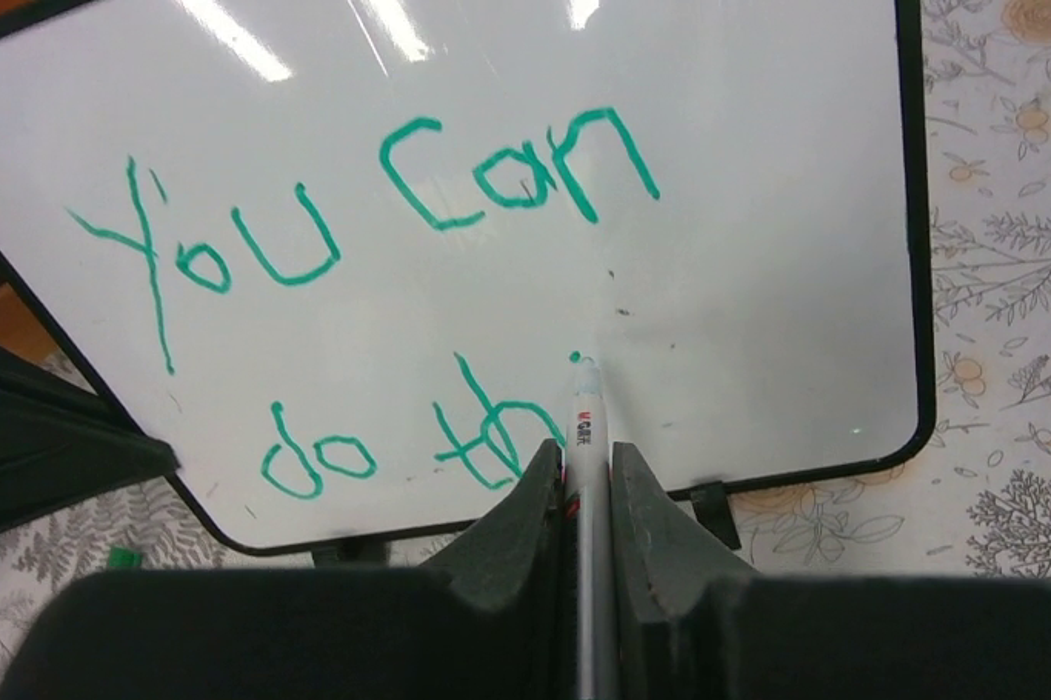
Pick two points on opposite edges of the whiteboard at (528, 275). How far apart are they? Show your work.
Actual size: about 30.0 cm
Opposite edges: (17, 275), (927, 275)
Apparent size = 927 - 17 = 910 px
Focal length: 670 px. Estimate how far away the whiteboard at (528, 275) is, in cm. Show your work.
Depth = focal length * actual size / apparent size = 670 * 30.0 / 910 = 22.1 cm
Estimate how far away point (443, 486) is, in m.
0.262
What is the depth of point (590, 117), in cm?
18.0
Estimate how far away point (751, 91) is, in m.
0.172
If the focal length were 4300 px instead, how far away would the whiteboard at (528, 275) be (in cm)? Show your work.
Depth = focal length * actual size / apparent size = 4300 * 30.0 / 910 = 141.8 cm
